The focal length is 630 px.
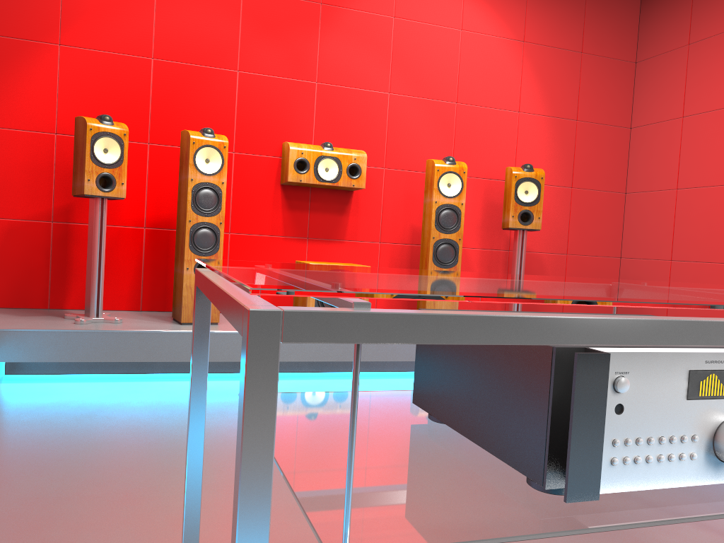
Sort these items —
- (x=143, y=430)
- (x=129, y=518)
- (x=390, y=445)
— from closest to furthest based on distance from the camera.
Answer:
1. (x=390, y=445)
2. (x=129, y=518)
3. (x=143, y=430)

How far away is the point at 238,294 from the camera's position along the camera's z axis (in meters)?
0.56

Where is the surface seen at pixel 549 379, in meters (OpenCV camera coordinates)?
(0.19, 0.11, 0.62)

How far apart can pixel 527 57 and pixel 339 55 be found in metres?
1.42

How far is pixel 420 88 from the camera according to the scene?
4.25m

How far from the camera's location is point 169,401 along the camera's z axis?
271cm

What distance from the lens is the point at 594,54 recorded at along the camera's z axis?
4685mm

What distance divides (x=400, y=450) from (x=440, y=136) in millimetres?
3775

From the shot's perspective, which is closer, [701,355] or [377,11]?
[701,355]

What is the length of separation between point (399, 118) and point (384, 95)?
0.18 metres

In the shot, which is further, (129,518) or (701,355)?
(129,518)

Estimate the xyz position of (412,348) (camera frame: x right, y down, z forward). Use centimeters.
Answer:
(28, 43, 348)

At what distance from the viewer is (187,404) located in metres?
2.69

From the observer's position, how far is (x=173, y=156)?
377cm

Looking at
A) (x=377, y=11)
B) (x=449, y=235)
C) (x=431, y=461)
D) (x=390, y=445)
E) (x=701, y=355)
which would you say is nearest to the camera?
(x=701, y=355)

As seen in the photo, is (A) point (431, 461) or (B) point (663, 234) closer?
(A) point (431, 461)

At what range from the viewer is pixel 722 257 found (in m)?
4.01

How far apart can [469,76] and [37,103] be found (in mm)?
2737

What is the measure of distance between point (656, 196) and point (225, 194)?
311 centimetres

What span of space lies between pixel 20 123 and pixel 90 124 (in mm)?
707

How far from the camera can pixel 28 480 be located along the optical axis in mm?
1786

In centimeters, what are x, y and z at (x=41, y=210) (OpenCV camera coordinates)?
(-182, -35, 356)

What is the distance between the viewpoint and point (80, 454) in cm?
201
